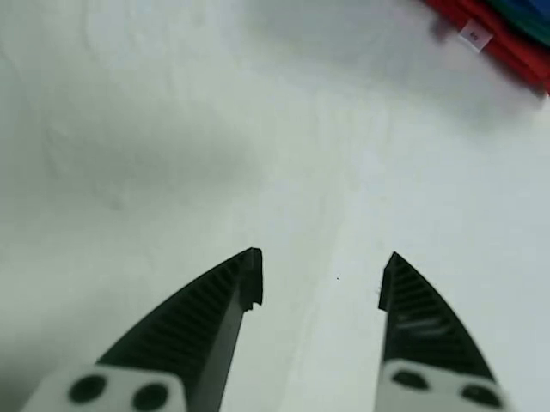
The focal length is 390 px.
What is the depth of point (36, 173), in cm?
16.5
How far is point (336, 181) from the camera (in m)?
0.197
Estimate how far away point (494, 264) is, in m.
0.221
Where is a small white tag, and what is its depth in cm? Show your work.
Pixel: (474, 36)
Endpoints: (463, 26), (486, 45)
Size in pixels = sqrt((486 - 463)**2 + (45 - 26)**2) = 30 px
True size ~ 1.5 cm
Distance from the camera = focal length * true size / size in pixels = 390 * 1.5 / 30 = 19.5 cm
